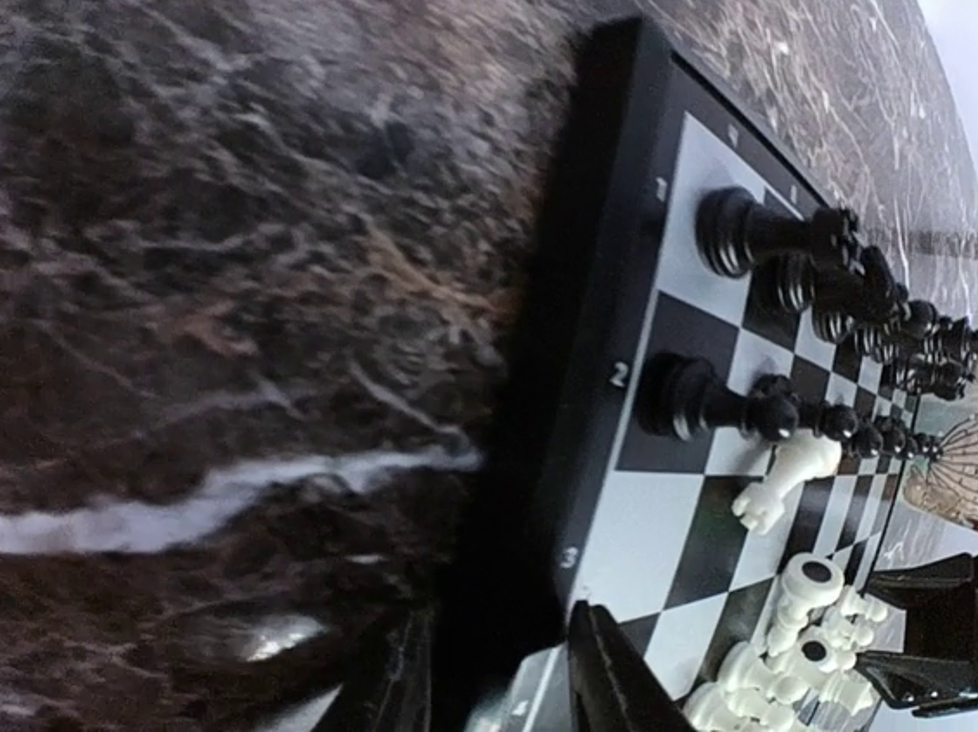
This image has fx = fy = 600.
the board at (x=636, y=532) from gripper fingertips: 32 mm
